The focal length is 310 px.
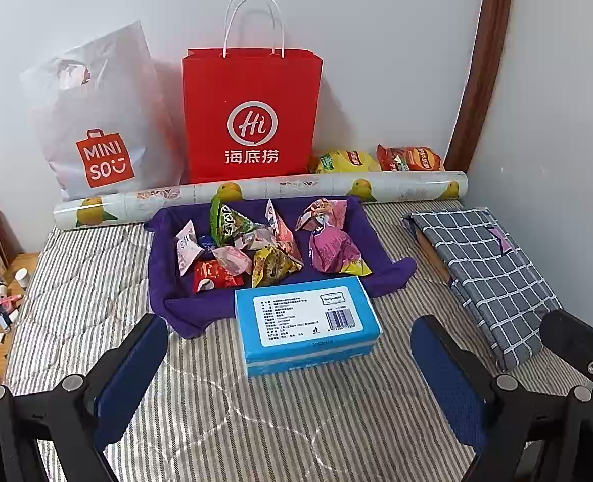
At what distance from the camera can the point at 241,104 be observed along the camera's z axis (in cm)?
46.1

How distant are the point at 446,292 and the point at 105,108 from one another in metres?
0.605

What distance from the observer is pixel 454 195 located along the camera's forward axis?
653mm

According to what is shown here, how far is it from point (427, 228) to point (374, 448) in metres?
0.375

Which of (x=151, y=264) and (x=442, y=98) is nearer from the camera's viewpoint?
(x=151, y=264)

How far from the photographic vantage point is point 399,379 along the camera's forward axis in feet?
1.126

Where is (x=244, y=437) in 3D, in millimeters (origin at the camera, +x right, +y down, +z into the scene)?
(-53, 207, 277)

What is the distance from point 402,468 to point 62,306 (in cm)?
48.9

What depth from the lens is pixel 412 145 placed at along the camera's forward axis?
0.752m

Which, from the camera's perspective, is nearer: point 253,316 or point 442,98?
point 253,316

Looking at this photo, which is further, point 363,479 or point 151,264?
point 151,264

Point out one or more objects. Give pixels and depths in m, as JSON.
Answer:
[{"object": "striped mattress", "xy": [243, 436], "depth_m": 0.278}, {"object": "tissue box", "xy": [307, 324], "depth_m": 0.329}, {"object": "purple cloth", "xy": [173, 294], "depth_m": 0.363}]

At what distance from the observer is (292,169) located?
1.875 ft

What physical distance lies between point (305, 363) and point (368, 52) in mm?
602

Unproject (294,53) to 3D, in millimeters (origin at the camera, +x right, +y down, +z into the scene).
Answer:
(-2, -345, 501)

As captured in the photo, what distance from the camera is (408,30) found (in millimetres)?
539

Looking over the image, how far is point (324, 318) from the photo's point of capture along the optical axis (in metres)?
0.337

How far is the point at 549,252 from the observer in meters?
0.541
